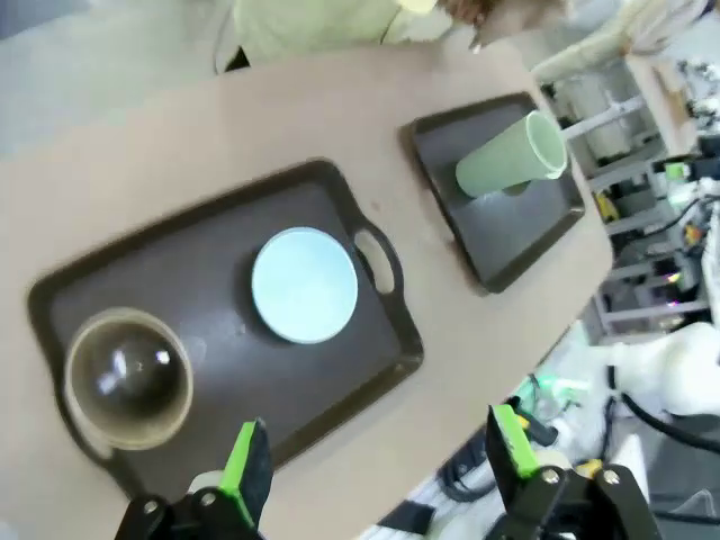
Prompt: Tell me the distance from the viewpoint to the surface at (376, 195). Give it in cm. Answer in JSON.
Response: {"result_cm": 52.9}

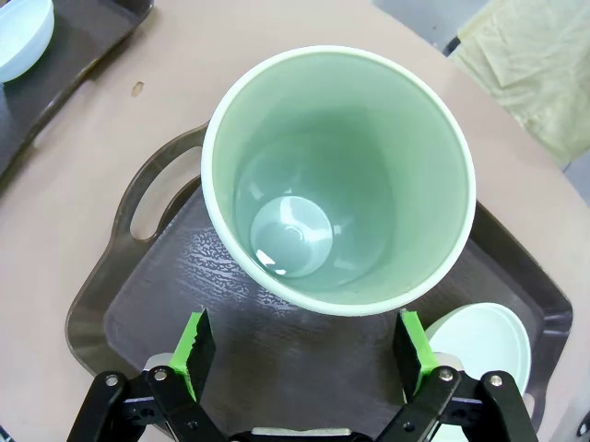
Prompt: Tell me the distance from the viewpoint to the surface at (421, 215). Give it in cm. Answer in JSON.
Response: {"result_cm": 13.0}

